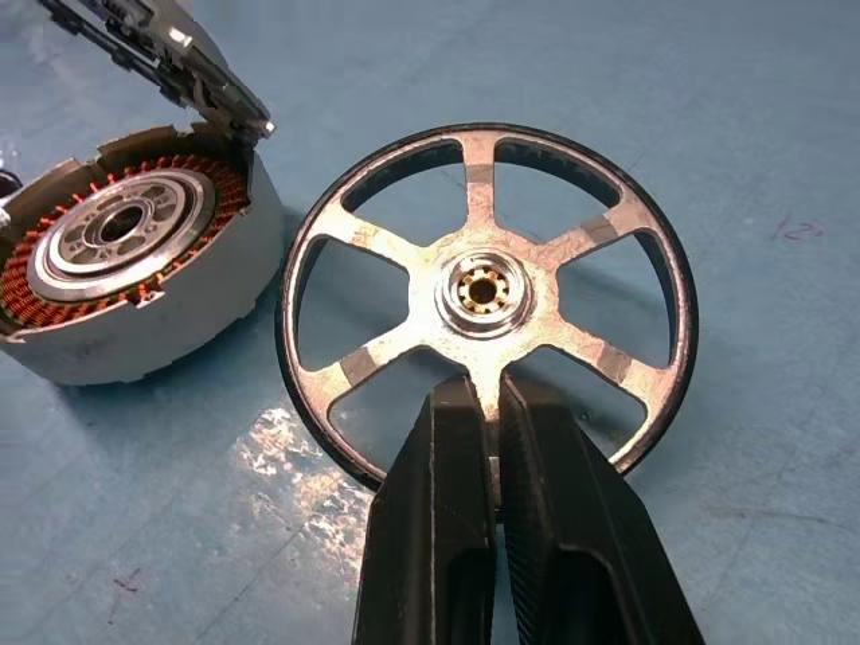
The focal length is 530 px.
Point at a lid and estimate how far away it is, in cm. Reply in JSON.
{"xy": [151, 36], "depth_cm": 13.9}
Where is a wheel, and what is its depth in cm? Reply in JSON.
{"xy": [481, 282], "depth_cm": 10.6}
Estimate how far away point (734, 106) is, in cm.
20.5
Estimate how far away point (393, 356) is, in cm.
10.3
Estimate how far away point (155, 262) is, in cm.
15.5
